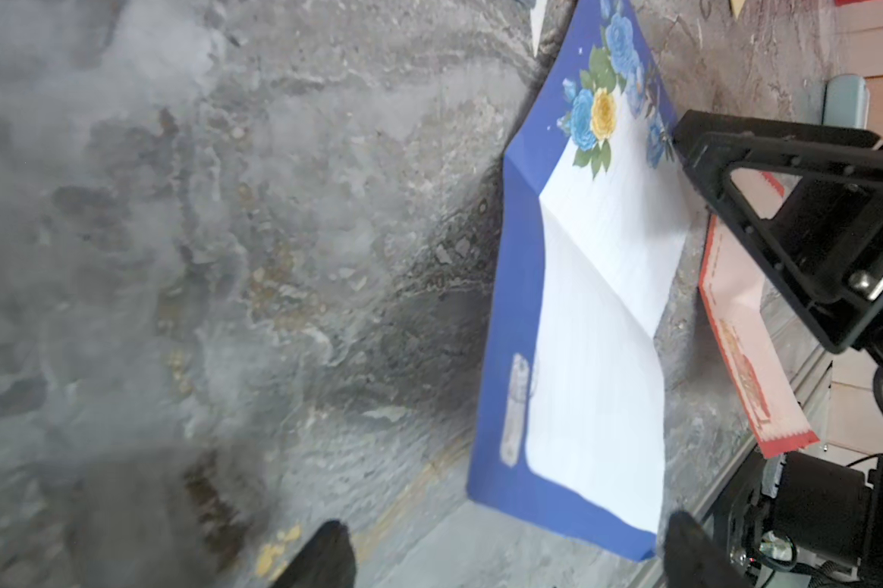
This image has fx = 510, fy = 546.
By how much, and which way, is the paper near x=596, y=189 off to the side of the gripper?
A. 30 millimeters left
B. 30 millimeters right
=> B. 30 millimeters right
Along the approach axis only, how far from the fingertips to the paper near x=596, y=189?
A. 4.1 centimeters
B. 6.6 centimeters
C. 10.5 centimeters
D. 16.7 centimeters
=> C. 10.5 centimeters
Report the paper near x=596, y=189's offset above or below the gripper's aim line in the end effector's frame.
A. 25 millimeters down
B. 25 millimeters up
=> B. 25 millimeters up
